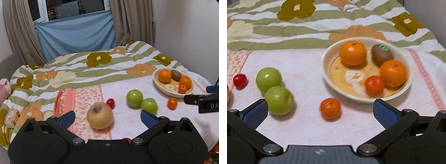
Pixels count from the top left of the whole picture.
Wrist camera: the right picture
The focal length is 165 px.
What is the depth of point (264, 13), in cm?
104.8
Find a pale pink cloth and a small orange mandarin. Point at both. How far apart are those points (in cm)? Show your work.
Pale pink cloth: at (307, 62), depth ≈ 40.2 cm
Small orange mandarin: at (330, 108), depth ≈ 26.9 cm
Gap in the image plane ≈ 8.8 cm
Depth gap = 40.2 - 26.9 = 13.3 cm
Total distance = √(gap in the image plane² + depth gap²) = √(8.8² + 13.3²) = 15.9 cm
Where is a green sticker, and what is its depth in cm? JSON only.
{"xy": [383, 47], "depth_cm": 35.8}
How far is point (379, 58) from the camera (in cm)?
35.2
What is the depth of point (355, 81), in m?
0.338
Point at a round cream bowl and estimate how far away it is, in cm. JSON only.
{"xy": [366, 99], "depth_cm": 26.6}
